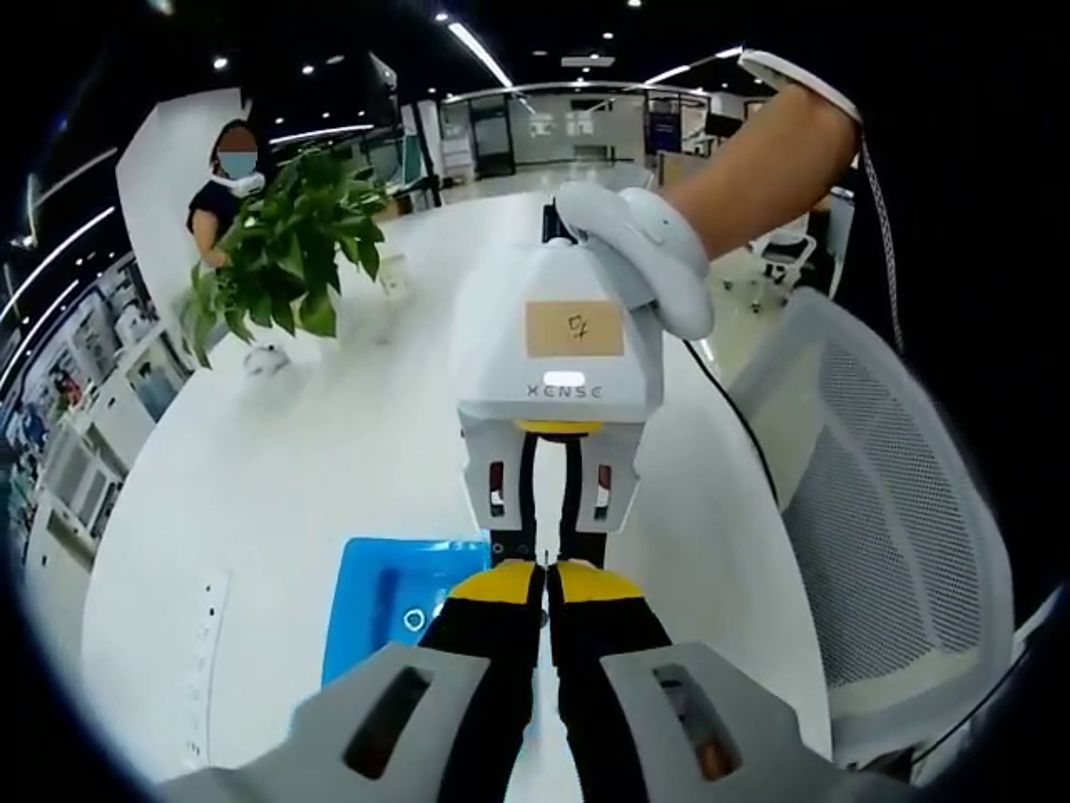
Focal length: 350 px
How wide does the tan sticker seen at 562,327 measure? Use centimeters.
Somewhere near 1.5 cm.
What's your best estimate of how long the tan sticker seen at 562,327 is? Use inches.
Roughly 1.0 in at its longest.
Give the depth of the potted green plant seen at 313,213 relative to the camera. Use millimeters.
Maybe 376 mm.
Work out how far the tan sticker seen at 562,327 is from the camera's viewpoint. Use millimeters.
Close to 92 mm.
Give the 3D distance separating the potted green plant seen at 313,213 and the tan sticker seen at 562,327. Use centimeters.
Somewhere around 50.9 cm.
